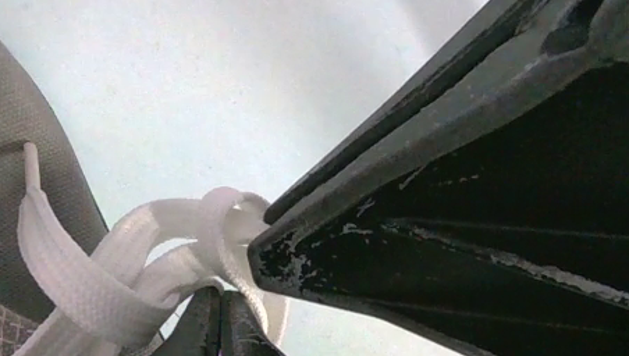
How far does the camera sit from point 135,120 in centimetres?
18.8

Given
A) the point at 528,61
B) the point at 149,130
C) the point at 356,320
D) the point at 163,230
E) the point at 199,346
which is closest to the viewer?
the point at 528,61

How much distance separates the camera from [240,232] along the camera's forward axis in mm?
123

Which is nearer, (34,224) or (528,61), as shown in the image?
(528,61)

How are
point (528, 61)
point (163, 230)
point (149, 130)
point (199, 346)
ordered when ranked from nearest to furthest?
point (528, 61), point (199, 346), point (163, 230), point (149, 130)

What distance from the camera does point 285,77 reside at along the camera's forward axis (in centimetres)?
24.3

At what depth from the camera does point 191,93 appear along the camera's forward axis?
0.21 m

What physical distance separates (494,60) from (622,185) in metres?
0.02

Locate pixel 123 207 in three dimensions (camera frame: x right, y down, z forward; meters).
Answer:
(-0.059, 0.009, 0.178)

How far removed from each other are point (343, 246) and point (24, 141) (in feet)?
0.24

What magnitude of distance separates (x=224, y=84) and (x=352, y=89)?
0.236 ft

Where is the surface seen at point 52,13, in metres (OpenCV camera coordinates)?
(-0.079, -0.050, 0.176)

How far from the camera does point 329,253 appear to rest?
0.11 metres

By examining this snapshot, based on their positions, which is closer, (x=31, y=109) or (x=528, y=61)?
(x=528, y=61)

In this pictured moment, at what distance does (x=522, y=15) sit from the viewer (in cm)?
8.9

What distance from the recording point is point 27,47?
16.7 centimetres

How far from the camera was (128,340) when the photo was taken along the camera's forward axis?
0.10 meters

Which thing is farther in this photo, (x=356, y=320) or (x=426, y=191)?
(x=356, y=320)

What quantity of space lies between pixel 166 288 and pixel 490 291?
61 millimetres

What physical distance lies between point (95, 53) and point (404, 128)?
0.12 metres

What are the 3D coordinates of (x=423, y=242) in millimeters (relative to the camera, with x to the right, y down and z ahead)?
(17, 11, 100)

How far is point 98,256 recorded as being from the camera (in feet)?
0.38
